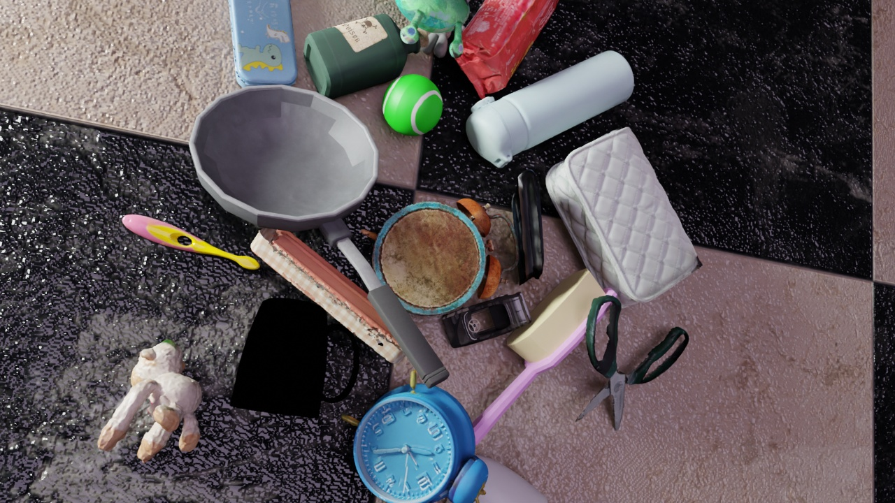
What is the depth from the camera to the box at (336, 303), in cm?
62.8
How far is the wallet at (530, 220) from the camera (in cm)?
69.9
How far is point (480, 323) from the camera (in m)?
0.667
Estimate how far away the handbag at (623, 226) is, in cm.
75.0
